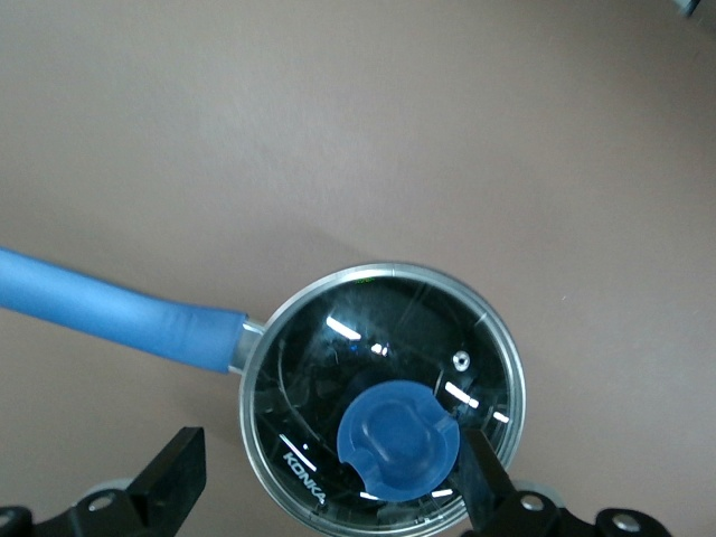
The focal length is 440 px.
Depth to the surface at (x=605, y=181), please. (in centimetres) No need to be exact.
35 centimetres
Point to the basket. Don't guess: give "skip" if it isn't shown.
skip
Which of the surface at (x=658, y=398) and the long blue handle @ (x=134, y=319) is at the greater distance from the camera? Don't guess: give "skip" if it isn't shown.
the surface at (x=658, y=398)
